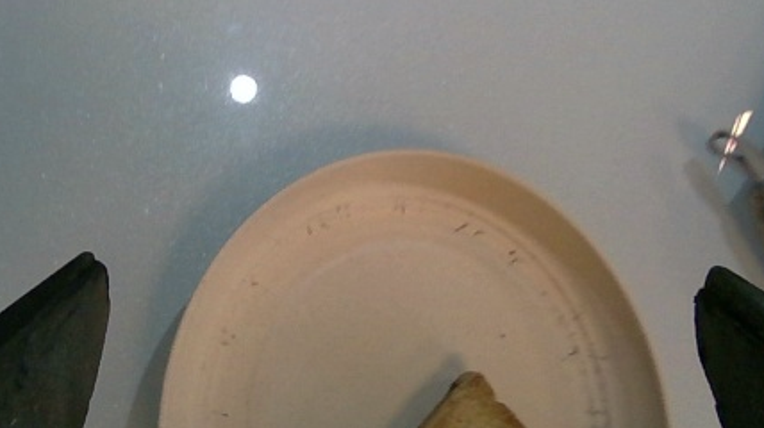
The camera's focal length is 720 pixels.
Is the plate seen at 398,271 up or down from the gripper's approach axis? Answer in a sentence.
In the end effector's frame, the vertical direction toward the plate seen at 398,271 is down.
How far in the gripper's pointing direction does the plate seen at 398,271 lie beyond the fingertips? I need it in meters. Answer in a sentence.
The plate seen at 398,271 lies ahead of the gripper tips, along the gripper axis, by 0.172 metres.
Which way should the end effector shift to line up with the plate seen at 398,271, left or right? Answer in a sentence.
Compared with the jaws, the plate seen at 398,271 is off to the right.
